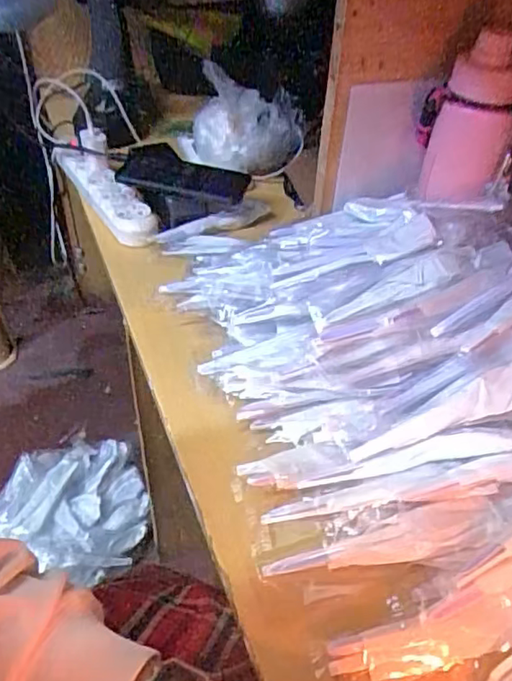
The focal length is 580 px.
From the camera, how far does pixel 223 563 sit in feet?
1.367

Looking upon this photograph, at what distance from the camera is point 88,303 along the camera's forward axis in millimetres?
1338

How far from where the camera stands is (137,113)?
3.387ft

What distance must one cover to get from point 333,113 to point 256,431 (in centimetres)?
32.5

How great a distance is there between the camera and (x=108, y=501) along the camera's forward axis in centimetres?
104.5

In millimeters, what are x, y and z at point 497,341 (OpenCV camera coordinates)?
(188, 1, 446)

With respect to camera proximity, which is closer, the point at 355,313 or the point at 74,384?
the point at 355,313

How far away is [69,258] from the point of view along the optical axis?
114.6 cm

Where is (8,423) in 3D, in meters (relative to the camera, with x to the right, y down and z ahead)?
(-0.540, 0.181, 1.268)

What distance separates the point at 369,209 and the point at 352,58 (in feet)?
0.468

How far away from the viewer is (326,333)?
0.469 metres

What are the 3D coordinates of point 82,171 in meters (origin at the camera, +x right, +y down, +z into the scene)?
(-0.240, -0.234, 0.800)

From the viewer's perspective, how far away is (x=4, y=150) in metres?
1.077

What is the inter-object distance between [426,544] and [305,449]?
0.366ft

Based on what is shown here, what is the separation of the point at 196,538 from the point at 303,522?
1.488 feet

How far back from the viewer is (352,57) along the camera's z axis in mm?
521

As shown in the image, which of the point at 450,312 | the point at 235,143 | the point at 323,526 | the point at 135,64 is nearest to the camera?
the point at 323,526

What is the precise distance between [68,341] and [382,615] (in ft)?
3.690

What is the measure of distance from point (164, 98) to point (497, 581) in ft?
3.245

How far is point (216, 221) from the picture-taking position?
727mm

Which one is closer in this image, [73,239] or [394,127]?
[394,127]

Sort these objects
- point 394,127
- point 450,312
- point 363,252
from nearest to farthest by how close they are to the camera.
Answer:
1. point 450,312
2. point 363,252
3. point 394,127

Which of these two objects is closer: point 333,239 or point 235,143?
point 333,239
